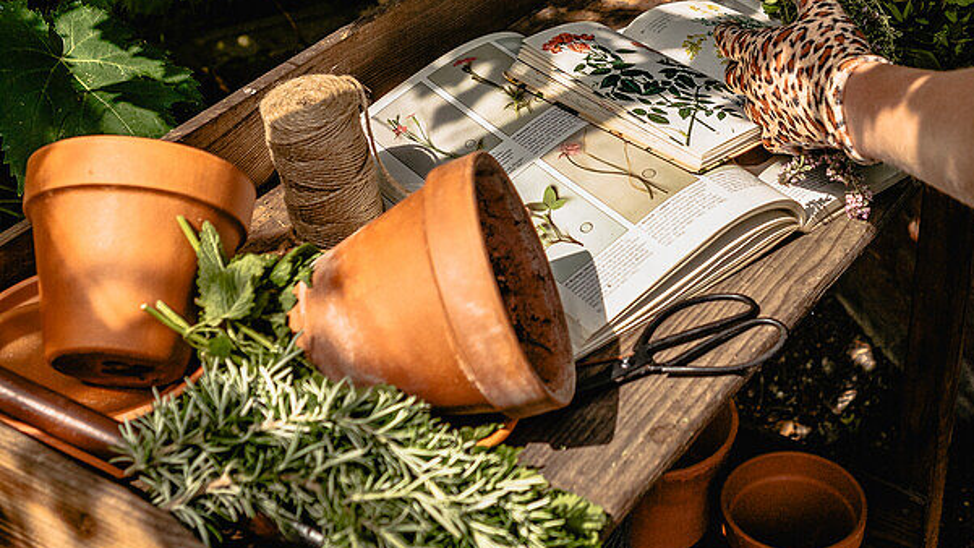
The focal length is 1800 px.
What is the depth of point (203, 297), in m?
1.299
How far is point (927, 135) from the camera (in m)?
1.257
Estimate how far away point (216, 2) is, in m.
2.354
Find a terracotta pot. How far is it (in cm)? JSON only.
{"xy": [443, 300], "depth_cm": 122.7}
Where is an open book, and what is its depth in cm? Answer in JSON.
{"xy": [600, 182], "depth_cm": 152.4}
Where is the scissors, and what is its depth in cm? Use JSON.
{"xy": [689, 344], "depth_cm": 140.4}
